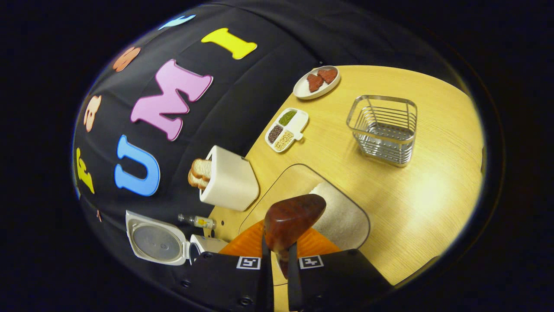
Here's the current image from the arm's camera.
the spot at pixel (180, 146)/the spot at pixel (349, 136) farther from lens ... spot at pixel (180, 146)
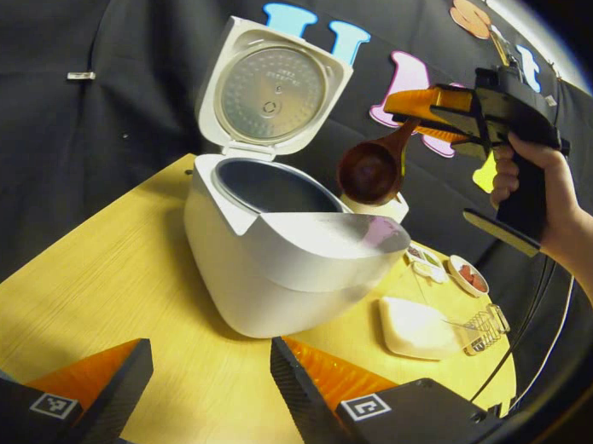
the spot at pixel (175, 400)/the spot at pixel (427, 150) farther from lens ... spot at pixel (427, 150)
